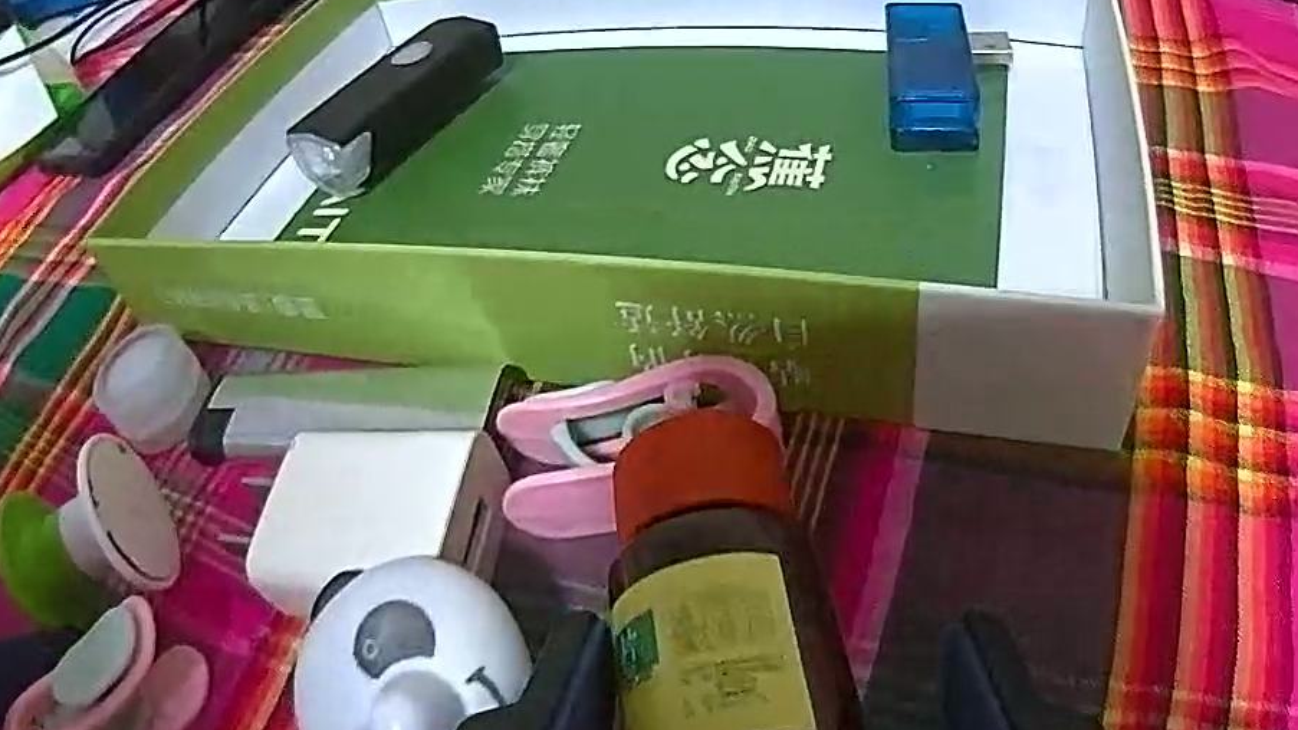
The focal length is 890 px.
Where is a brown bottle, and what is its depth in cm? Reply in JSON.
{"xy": [742, 729], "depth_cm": 9.5}
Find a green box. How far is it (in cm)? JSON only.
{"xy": [1012, 359], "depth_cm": 13.6}
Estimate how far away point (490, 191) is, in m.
0.211
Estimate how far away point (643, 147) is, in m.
0.215
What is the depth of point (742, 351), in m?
0.148
